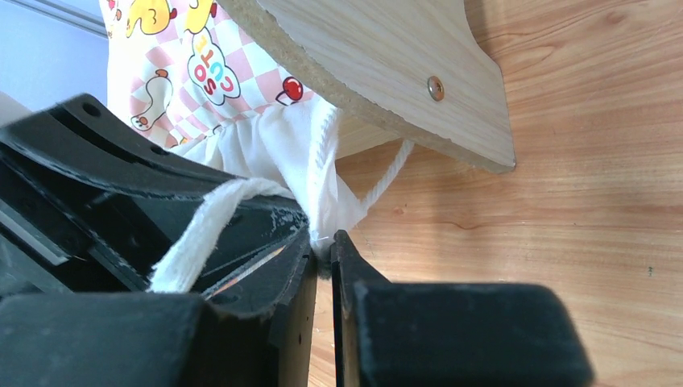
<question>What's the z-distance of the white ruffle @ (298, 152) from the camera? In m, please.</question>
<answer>0.18 meters</answer>
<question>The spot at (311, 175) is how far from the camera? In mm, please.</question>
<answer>160 millimeters</answer>
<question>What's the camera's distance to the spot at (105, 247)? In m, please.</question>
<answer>0.14 meters</answer>
